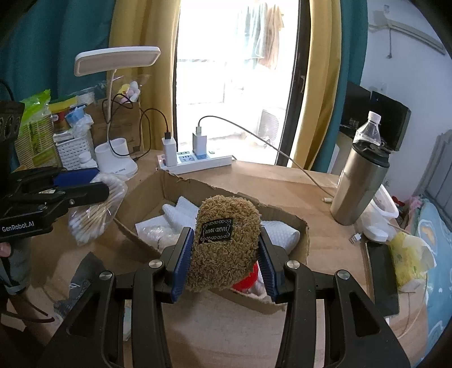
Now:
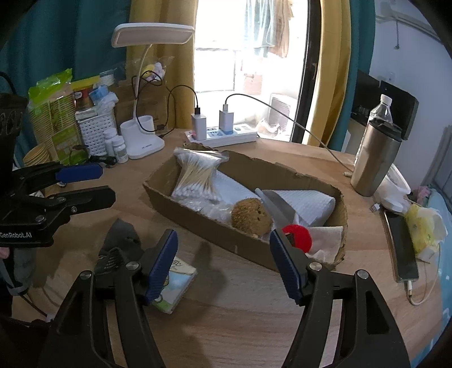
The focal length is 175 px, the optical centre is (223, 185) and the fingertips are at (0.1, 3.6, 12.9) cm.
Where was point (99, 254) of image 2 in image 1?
[71, 283]
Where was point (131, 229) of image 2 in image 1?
[99, 263]
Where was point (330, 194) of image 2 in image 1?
[295, 226]
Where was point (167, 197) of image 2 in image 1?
[130, 231]
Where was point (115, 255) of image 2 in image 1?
[86, 285]
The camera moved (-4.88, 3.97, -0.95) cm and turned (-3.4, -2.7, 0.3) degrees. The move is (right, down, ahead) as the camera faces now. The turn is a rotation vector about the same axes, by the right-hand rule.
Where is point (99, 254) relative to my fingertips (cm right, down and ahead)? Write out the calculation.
In image 1: (71, 283)
Lens distortion: too large to triangulate
Estimated depth ≈ 17.5 cm
Right of the camera ≈ -16.5 cm
Down from the camera ≈ 9.1 cm
From the fingertips = (right, down, depth) - fingertips = (-16.5, 9.1, 17.5) - (0.1, 3.6, 12.9) = (-16.6, 5.5, 4.6) cm
Between the fingers? no
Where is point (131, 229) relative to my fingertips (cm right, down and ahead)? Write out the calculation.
In image 1: (99, 263)
Lens distortion: too large to triangulate
Estimated depth ≈ 21.4 cm
Right of the camera ≈ -12.8 cm
Down from the camera ≈ 6.2 cm
From the fingertips = (right, down, depth) - fingertips = (-12.8, 6.2, 21.4) - (0.1, 3.6, 12.9) = (-12.9, 2.6, 8.5) cm
Between the fingers? no
